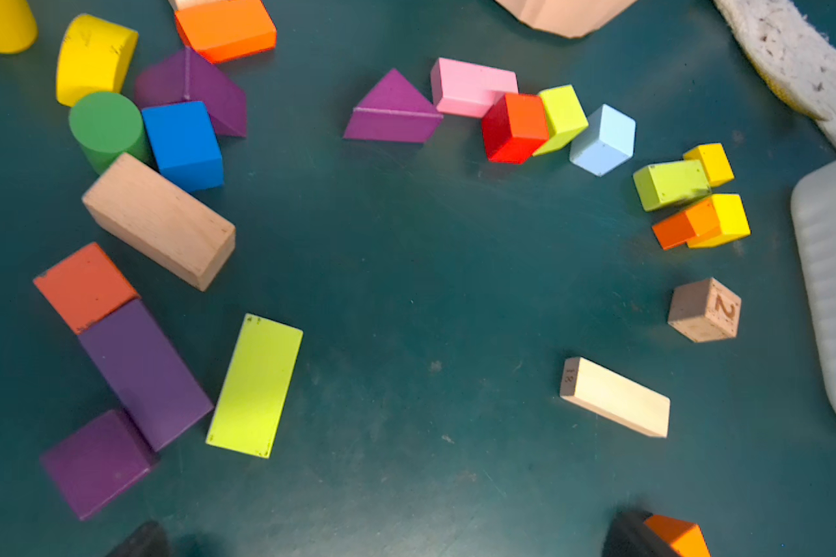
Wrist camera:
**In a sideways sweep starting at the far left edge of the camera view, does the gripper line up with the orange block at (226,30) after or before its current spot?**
Before

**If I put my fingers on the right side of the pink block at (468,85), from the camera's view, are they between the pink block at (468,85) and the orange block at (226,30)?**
No

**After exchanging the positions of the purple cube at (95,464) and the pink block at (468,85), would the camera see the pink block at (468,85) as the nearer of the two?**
Yes

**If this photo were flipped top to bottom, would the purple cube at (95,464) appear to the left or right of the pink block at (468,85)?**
Left

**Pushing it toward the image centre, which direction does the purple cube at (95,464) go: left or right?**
Right

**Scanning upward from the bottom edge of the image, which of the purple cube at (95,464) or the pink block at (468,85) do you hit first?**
The purple cube

